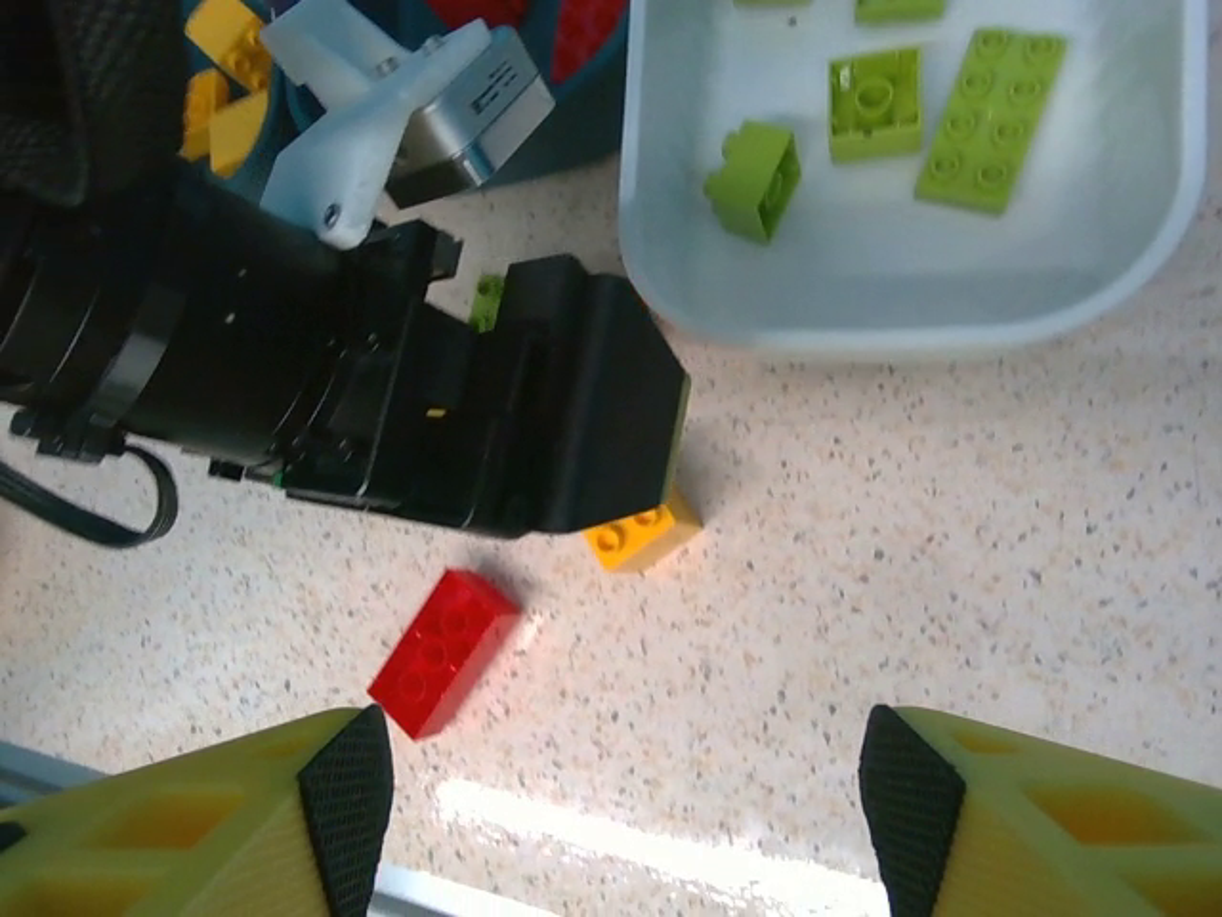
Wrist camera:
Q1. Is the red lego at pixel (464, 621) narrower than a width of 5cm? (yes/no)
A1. Yes

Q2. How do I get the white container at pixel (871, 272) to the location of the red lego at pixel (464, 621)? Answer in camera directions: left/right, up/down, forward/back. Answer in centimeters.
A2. Left: 15.6cm; down: 13.5cm; forward: 1.9cm

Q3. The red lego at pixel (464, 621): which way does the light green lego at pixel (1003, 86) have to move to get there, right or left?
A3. Left

